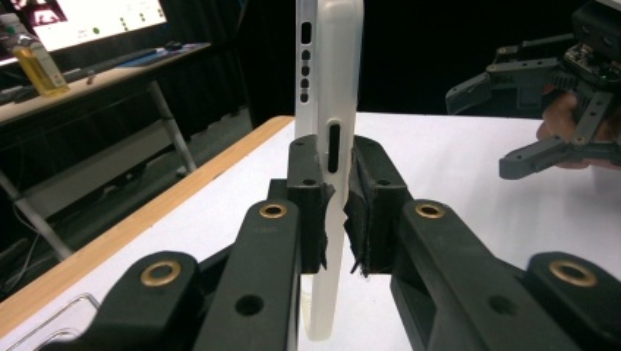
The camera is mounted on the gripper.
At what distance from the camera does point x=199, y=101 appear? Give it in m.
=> 2.31 meters or so.
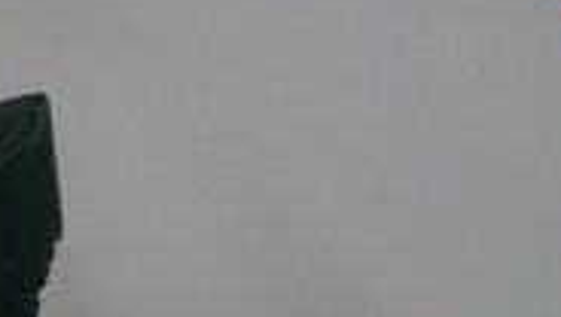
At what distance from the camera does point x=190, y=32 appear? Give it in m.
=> 0.26 meters or so.
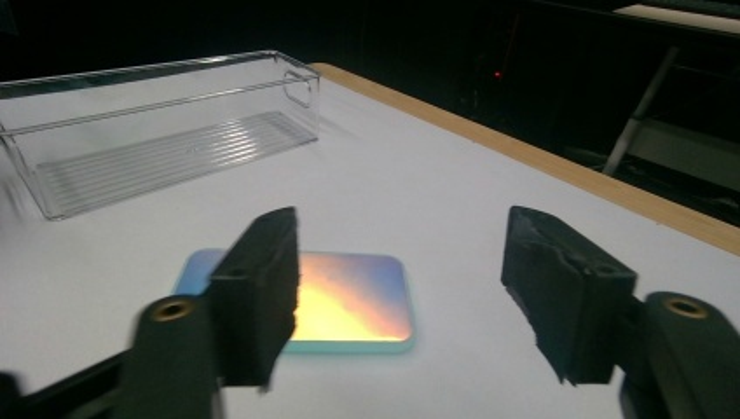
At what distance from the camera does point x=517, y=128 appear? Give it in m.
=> 1.78 meters or so.
